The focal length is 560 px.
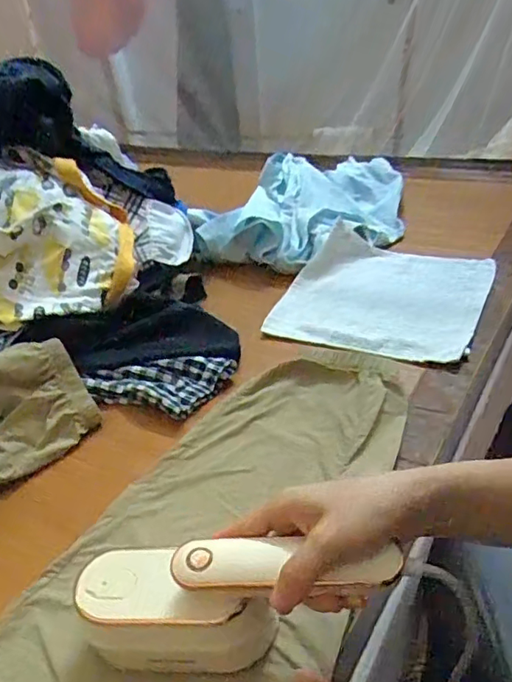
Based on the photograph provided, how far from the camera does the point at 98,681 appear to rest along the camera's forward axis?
363 millimetres

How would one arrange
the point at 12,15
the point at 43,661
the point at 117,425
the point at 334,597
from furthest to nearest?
the point at 12,15, the point at 117,425, the point at 43,661, the point at 334,597

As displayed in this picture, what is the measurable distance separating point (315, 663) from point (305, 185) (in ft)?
2.437

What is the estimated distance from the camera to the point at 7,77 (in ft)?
2.218

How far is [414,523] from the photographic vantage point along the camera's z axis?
325 millimetres

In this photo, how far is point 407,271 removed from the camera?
806 millimetres

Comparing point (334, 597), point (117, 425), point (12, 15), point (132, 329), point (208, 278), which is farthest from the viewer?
point (12, 15)

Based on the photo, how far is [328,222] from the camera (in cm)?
86.1

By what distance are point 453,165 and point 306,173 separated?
0.887ft

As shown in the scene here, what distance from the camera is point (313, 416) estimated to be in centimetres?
56.9

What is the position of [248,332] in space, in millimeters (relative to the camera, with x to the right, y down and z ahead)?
(-13, -6, 794)

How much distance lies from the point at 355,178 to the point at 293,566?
0.776m

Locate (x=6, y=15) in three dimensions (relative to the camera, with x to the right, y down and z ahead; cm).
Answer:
(-66.9, -84.0, 160.8)

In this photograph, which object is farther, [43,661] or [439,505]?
[43,661]

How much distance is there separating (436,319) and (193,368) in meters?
0.299

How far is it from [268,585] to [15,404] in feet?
1.256

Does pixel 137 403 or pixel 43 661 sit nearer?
pixel 43 661

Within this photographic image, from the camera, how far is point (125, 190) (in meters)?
0.804

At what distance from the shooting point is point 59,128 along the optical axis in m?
0.735

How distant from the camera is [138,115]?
1.861 meters

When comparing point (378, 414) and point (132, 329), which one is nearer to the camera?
point (378, 414)

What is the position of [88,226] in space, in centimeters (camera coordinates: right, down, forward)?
(-20.4, -13.1, 68.9)

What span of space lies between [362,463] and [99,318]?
0.344 metres
